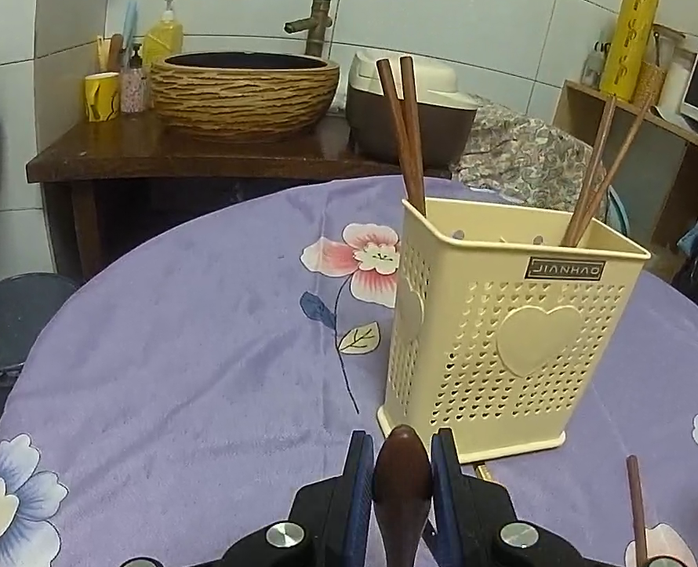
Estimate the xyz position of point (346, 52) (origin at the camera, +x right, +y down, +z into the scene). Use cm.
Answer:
(-2.0, -59.4, 114.2)

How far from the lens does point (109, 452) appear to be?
10.56 inches

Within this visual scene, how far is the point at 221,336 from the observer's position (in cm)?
37.8

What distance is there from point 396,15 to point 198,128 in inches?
24.96

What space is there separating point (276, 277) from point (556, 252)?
0.951 feet

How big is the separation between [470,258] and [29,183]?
0.84 m

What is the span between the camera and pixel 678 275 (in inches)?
32.32

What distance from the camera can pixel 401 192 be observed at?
0.63 m

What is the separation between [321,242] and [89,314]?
25.7cm

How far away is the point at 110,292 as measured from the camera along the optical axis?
1.339 feet

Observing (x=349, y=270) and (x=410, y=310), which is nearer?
(x=410, y=310)

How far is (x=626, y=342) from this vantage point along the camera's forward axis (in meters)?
0.44

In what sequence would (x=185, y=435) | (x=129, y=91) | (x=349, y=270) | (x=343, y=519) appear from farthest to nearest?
(x=129, y=91) > (x=349, y=270) > (x=185, y=435) > (x=343, y=519)

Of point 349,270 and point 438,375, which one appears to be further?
point 349,270

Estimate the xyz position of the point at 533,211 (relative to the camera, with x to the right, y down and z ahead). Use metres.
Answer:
(0.118, -0.048, 0.293)

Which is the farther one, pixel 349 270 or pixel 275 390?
pixel 349 270

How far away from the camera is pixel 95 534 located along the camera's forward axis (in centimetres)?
21.8

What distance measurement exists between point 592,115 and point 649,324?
3.542 feet

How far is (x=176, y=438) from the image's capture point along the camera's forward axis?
0.29 m

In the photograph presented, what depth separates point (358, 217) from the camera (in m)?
0.58

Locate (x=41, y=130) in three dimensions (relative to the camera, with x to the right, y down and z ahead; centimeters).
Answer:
(-60.0, -30.3, 76.1)

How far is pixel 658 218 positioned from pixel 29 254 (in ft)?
5.02

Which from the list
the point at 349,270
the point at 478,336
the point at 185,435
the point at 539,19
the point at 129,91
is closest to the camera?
the point at 478,336
